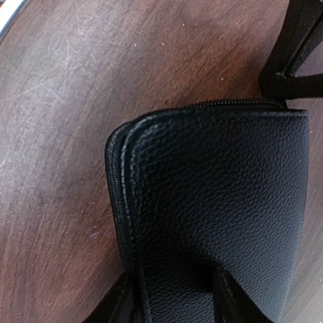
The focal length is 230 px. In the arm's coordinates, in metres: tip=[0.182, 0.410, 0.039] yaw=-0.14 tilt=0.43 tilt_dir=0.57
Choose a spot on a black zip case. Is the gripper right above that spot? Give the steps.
Black zip case: pixel (222, 195)
Going straight down, the gripper lands at: (175, 282)
Error right in the image ≈ 0.018 m
Error up in the image ≈ 0.041 m
Image right, in the arm's axes = (cos(yaw), sin(yaw)) = (cos(-0.14), sin(-0.14)) = (0.990, -0.140)
Image up, in the arm's axes = (-sin(yaw), cos(yaw)) = (0.140, 0.990)
Move = error right × image right + error up × image up = 0.018 × (0.990, -0.140) + 0.041 × (0.140, 0.990) = (0.024, 0.038) m
Goal = tip + move = (0.182, 0.410) + (0.024, 0.038) = (0.206, 0.448) m
Distance to move = √(0.024² + 0.038²) = 0.045 m
Lined up (within 0.02 m)? 0.045 ≥ 0.02, so no
